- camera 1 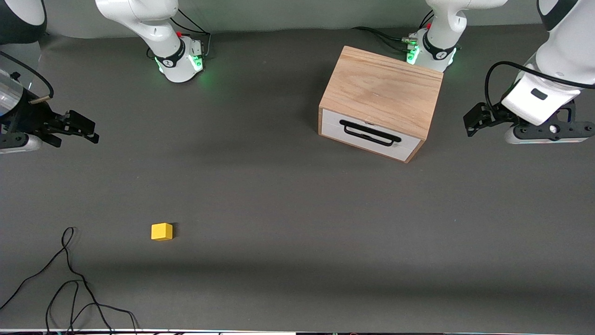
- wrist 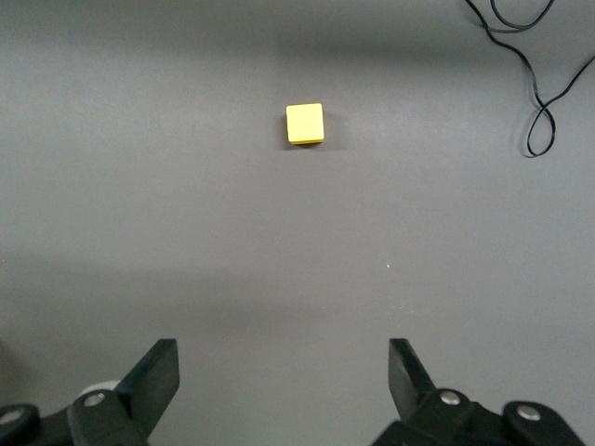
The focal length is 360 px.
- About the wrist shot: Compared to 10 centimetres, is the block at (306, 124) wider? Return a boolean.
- false
